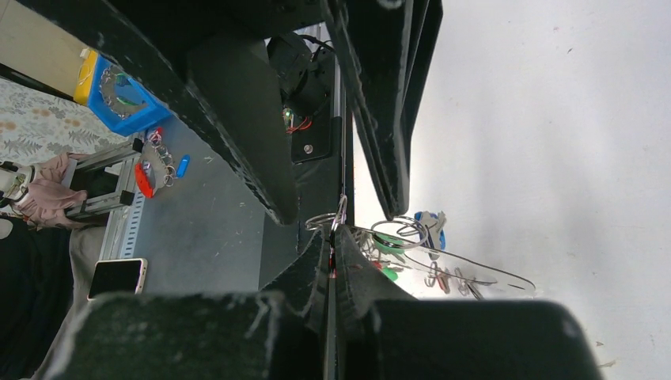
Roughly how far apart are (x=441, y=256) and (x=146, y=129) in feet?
2.327

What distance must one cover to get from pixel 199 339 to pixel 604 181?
0.401 m

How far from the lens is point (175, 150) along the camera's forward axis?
0.702 metres

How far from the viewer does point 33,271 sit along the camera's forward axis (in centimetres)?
83.6

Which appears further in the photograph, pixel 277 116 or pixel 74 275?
pixel 74 275

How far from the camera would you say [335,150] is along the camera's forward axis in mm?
497

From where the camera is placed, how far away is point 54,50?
2123 millimetres

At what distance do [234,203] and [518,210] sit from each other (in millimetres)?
419

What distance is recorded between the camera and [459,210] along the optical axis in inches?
15.16

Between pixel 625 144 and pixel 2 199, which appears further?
pixel 2 199

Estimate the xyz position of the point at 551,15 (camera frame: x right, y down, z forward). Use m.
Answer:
(0.255, -0.211, 0.401)

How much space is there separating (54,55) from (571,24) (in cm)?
274.8

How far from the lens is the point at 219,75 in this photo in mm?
109

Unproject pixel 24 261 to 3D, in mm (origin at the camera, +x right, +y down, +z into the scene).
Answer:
(-767, 169, 834)

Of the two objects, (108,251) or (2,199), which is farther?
(2,199)

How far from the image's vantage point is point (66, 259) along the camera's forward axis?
870 millimetres

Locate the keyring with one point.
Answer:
(422, 233)

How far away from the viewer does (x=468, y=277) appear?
1.180 ft
